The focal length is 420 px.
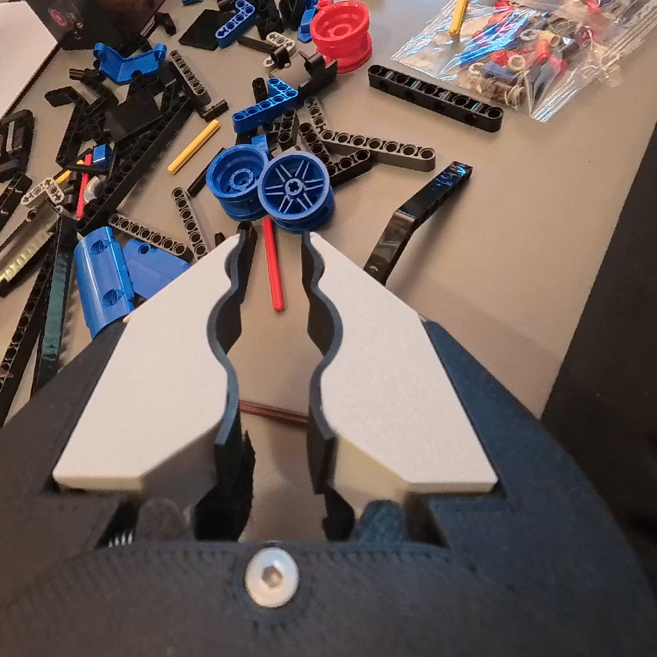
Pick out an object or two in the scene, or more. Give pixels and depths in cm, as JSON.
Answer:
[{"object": "red hub", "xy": [342, 34], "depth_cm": 21.2}, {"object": "grey table", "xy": [536, 270], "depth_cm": 16.6}, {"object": "red axle", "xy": [272, 272], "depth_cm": 18.0}]

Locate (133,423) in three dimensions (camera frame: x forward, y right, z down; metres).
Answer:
(0.070, -0.034, 0.016)

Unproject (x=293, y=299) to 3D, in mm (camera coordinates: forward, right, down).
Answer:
(180, -17, -13)

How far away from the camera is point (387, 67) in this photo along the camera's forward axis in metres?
0.21

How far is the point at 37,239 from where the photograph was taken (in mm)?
206

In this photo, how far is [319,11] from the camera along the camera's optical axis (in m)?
0.23

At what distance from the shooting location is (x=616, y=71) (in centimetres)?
18.1

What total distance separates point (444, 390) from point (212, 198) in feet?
0.55

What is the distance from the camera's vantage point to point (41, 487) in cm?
6.0

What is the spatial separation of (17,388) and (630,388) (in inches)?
9.34

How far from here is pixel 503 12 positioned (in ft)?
0.67

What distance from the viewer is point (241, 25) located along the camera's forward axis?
243 mm

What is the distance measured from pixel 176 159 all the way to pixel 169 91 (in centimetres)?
5.5

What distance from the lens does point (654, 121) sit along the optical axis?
0.582 ft
